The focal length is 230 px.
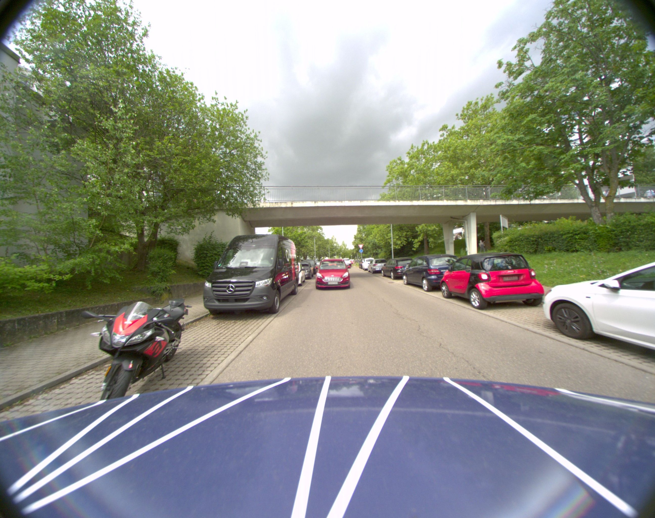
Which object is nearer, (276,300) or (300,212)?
(276,300)

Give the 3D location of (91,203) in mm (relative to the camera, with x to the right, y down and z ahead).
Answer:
(-7090, -1722, 6876)

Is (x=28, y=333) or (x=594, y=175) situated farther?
(x=594, y=175)

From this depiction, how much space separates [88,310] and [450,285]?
10847 millimetres

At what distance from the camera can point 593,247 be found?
927cm

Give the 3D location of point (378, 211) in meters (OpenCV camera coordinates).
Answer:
(3.85, -3.90, 17.95)

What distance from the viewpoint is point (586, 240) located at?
9578 millimetres

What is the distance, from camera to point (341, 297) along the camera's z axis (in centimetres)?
1023

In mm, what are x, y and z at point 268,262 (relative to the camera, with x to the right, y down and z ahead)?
(-2137, 24, 8150)

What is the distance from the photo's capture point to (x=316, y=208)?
17.0 m

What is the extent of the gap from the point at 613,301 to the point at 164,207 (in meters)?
13.4

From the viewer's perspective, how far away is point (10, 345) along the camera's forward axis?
445 cm

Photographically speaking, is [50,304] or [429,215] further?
[429,215]

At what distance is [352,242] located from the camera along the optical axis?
39701 mm

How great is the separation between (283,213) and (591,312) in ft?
52.9

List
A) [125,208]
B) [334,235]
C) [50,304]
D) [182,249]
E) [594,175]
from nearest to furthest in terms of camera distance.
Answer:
[50,304] < [125,208] < [594,175] < [182,249] < [334,235]

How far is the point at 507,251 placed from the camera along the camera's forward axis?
44.5 feet

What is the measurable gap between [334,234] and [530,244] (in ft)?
214

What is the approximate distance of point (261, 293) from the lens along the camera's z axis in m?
6.08

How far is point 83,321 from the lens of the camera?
5900mm

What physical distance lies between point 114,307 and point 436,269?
1142cm

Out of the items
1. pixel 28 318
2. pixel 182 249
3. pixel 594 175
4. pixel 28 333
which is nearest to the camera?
pixel 28 333

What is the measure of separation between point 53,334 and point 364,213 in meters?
16.6
